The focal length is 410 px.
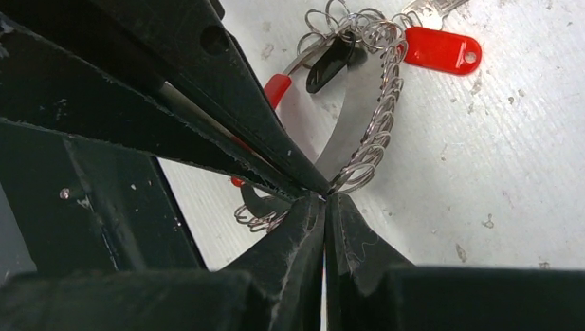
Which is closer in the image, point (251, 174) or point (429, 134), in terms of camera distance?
point (251, 174)

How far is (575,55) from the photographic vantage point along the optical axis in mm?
208

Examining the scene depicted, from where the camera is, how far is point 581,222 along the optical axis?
0.210m

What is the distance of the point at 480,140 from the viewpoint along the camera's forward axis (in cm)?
22.7

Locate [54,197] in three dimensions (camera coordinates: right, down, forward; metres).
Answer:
(-0.180, 0.024, 0.332)

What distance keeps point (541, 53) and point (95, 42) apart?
22.0 cm

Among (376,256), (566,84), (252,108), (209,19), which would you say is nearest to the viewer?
(376,256)

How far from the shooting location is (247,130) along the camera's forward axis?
0.131 meters

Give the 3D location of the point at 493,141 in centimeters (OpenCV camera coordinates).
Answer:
(11.5, -1.3, 22.5)

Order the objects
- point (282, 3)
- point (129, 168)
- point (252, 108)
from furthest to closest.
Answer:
1. point (129, 168)
2. point (282, 3)
3. point (252, 108)

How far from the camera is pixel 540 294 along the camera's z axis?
3.1 cm

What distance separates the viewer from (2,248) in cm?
35.4

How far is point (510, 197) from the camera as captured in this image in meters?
0.223

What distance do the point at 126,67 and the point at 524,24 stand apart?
0.693 ft

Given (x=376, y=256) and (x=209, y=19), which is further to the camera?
(x=209, y=19)

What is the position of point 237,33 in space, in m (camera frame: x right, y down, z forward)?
(-0.036, -0.089, 0.279)

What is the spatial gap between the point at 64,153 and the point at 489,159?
11.88 inches

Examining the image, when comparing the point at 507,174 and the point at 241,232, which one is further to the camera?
the point at 241,232

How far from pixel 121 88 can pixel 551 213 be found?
0.724ft

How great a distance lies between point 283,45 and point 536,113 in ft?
0.521

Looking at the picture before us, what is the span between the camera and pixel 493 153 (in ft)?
0.738

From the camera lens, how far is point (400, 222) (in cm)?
24.5
